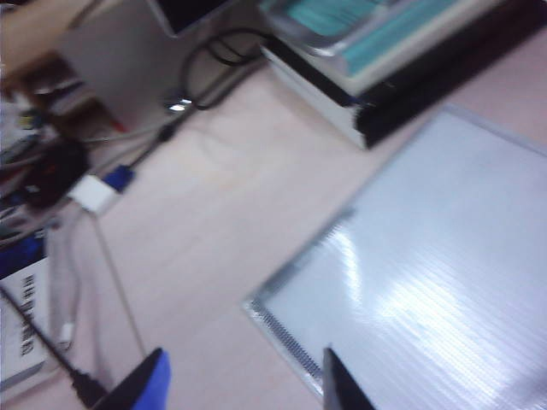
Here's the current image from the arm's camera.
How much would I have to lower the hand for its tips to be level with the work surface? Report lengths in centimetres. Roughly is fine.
25 cm
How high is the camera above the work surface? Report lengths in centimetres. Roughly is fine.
35 cm
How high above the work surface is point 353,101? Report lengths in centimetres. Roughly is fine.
5 cm
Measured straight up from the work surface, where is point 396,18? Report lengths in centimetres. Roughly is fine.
10 cm
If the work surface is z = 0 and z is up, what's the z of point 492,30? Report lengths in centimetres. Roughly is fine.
4 cm
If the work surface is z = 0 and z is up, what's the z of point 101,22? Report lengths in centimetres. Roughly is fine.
16 cm
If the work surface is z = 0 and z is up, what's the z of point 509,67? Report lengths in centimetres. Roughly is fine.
0 cm
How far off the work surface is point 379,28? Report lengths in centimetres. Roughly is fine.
10 cm
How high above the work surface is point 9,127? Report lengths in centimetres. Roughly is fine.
7 cm
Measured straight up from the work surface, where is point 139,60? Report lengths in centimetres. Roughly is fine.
9 cm
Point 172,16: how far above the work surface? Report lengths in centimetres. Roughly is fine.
19 cm
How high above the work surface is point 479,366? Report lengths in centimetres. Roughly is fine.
0 cm
